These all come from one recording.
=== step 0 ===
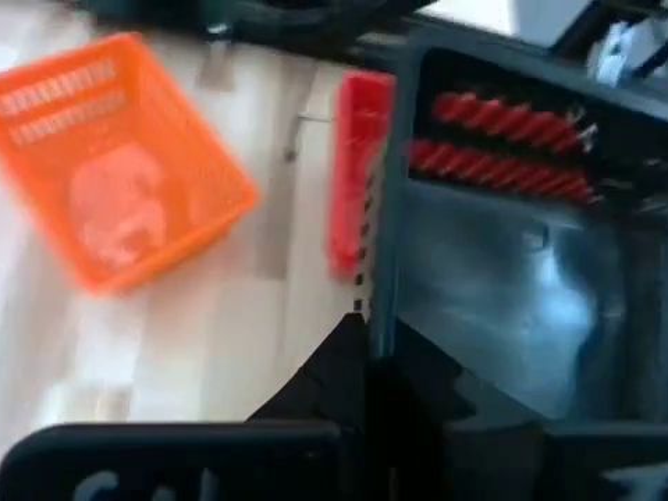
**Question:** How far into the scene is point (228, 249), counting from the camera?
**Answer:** 320 millimetres

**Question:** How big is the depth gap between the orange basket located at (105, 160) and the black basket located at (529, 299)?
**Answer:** 155 millimetres

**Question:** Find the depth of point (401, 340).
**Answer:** 88 millimetres

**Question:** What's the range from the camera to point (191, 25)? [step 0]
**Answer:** 367 millimetres

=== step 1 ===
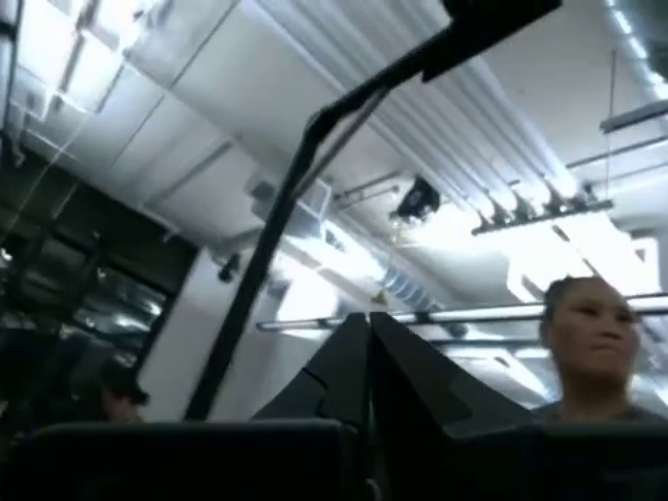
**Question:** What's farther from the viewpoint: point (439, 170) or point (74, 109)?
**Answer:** Point (74, 109)

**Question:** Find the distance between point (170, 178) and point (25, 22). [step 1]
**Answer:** 1250 millimetres

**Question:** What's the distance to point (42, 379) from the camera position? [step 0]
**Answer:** 259 millimetres

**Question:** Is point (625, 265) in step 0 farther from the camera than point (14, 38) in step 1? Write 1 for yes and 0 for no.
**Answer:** 0

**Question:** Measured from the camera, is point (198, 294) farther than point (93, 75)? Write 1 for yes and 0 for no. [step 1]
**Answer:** 1

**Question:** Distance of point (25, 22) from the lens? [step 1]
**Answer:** 2427 millimetres

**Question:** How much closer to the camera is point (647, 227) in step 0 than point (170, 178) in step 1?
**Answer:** 3153 millimetres

